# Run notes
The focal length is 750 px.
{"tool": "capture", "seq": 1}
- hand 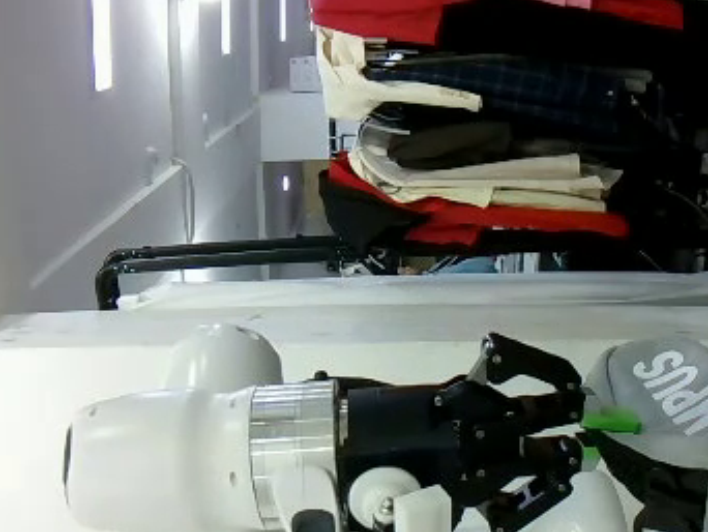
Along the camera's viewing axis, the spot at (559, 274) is two hundred thirty-one centimetres out.
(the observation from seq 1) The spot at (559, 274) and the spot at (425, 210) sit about sixty-one centimetres from each other.
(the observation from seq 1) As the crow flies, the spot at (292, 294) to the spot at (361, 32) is eighty-two centimetres.
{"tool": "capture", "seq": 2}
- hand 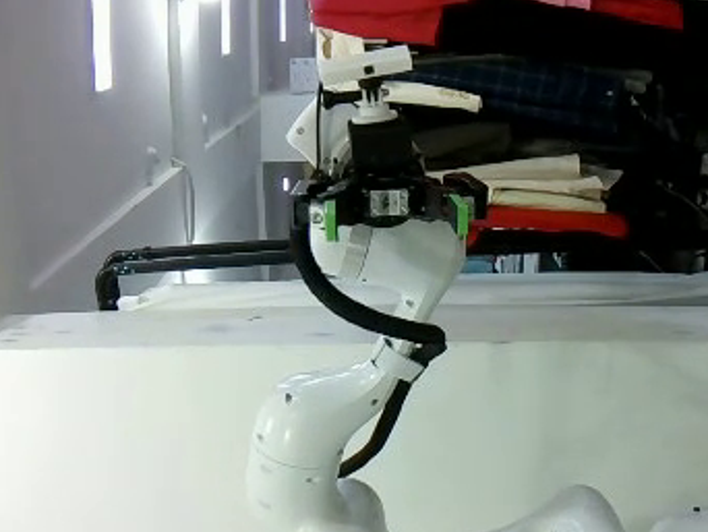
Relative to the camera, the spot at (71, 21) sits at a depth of two hundred seventy-two centimetres.
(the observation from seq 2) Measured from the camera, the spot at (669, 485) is one hundred ninety-four centimetres away.
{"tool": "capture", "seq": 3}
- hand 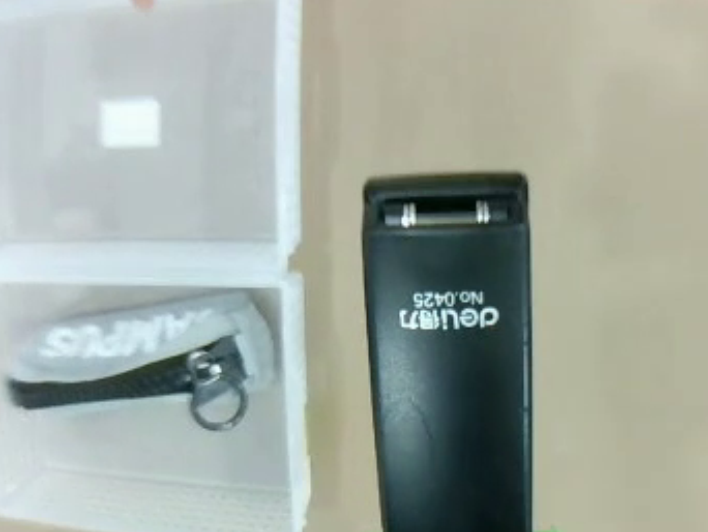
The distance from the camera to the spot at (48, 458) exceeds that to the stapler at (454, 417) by fifty-three centimetres.
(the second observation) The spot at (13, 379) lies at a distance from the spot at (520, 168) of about one hundred fifty-one centimetres.
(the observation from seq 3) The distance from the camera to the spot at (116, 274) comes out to fifty-two centimetres.
